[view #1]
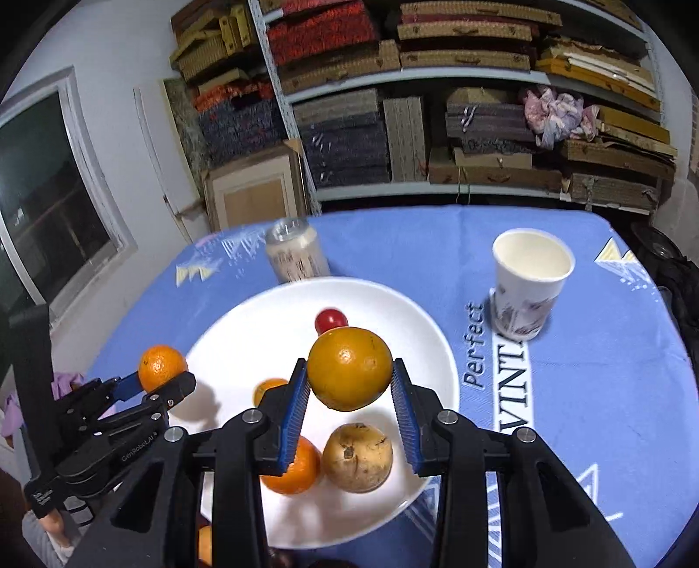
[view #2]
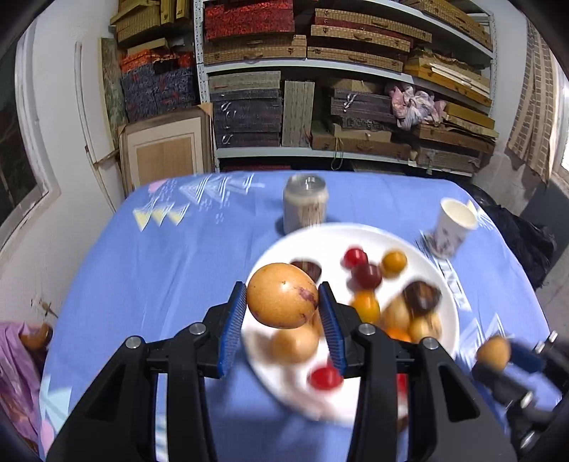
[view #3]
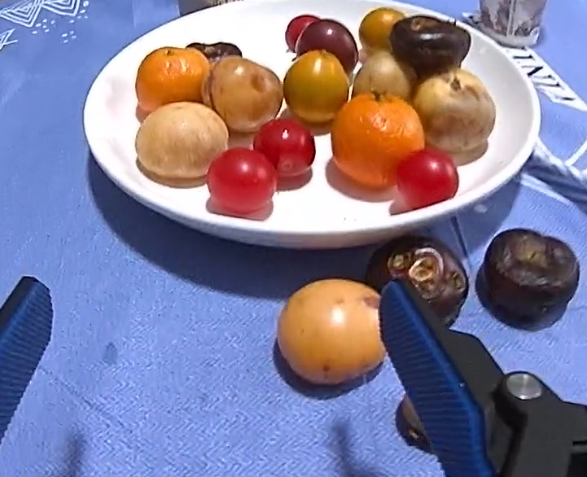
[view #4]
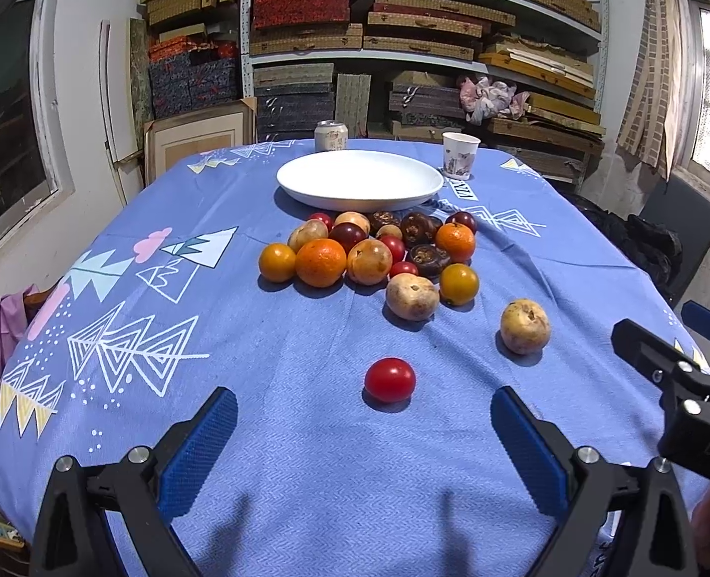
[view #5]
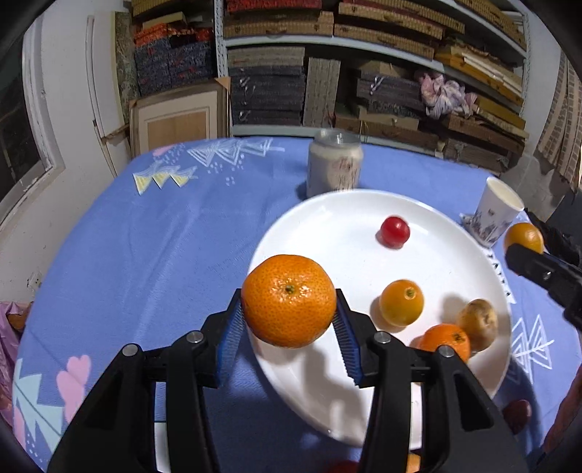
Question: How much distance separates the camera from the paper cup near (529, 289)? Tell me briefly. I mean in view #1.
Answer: Roughly 17.0 centimetres from the viewpoint.

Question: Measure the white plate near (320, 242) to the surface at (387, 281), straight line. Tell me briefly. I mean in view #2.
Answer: Roughly 11.0 centimetres in a straight line.

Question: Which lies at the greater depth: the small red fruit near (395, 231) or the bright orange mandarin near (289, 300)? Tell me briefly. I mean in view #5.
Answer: It's the small red fruit.

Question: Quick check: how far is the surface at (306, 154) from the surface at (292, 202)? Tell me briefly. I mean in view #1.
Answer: I get 25.3 centimetres.

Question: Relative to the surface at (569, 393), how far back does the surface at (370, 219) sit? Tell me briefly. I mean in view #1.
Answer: It's 27.3 centimetres farther away.

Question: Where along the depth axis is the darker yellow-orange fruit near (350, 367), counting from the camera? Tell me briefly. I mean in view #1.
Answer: That's 10.1 centimetres.

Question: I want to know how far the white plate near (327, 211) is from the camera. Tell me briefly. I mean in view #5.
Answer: Its depth is about 23.3 centimetres.

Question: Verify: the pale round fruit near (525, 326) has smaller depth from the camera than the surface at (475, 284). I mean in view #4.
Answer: Yes

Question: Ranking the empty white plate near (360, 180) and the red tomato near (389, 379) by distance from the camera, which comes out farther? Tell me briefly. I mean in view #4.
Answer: It's the empty white plate.

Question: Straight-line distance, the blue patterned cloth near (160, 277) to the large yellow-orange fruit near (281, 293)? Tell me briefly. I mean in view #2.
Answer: They're about 24.7 centimetres apart.

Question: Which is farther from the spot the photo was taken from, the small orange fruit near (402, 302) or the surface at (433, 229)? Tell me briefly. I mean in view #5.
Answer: The farther one is the surface at (433, 229).

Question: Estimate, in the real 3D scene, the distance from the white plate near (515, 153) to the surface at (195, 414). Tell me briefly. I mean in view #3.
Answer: Just about 17.9 centimetres.

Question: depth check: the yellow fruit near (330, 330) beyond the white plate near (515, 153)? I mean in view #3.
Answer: No

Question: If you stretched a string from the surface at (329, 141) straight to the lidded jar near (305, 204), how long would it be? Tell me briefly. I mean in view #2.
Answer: roughly 102.2 centimetres

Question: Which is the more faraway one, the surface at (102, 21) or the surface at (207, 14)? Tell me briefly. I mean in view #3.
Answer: The farther one is the surface at (102, 21).

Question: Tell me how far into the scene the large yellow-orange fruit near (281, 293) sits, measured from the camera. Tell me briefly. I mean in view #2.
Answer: That's 10.8 centimetres.

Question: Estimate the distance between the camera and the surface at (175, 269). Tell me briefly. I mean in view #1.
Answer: The depth is 49.7 centimetres.

